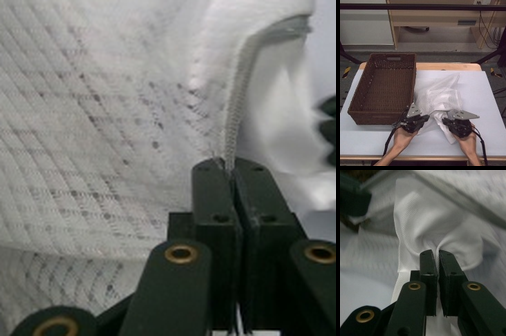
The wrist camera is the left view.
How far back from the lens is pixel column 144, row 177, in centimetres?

12.1cm.

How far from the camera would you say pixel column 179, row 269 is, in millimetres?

67mm.

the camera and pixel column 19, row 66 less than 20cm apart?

Yes.

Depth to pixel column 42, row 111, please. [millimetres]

128mm.

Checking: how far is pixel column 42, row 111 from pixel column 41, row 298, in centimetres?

6.4cm.

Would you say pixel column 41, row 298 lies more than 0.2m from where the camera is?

No.

